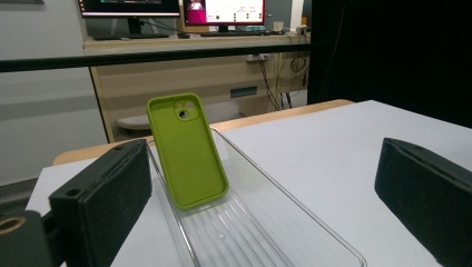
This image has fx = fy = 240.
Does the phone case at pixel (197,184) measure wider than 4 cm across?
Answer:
yes
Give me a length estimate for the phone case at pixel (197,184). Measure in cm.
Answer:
15.3 cm
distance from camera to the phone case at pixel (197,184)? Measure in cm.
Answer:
31.1 cm
